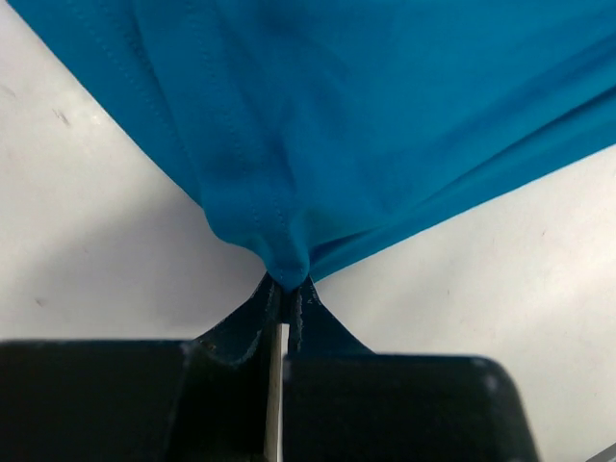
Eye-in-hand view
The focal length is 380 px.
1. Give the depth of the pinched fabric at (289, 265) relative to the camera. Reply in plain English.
Approximately 0.139 m.
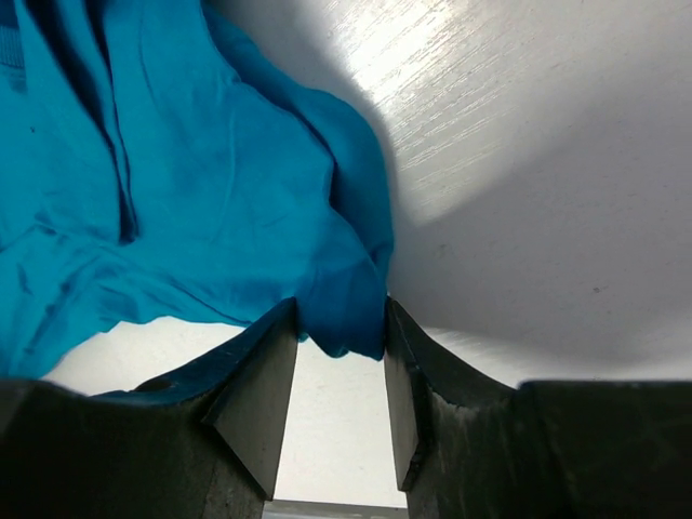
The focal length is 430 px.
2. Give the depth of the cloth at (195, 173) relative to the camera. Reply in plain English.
Approximately 0.154 m.
